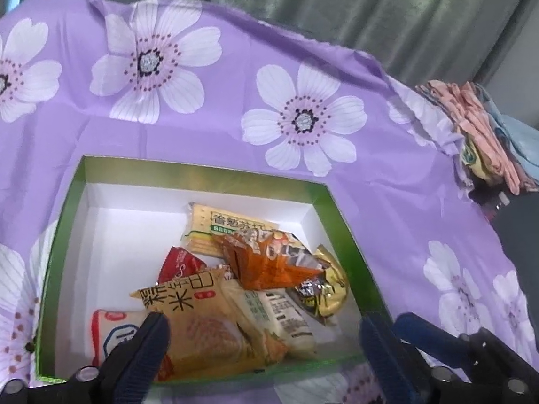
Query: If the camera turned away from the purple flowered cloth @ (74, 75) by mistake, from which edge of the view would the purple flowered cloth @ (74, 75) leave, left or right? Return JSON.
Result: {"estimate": "left"}
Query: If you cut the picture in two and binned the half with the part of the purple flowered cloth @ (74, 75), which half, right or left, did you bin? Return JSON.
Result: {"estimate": "left"}
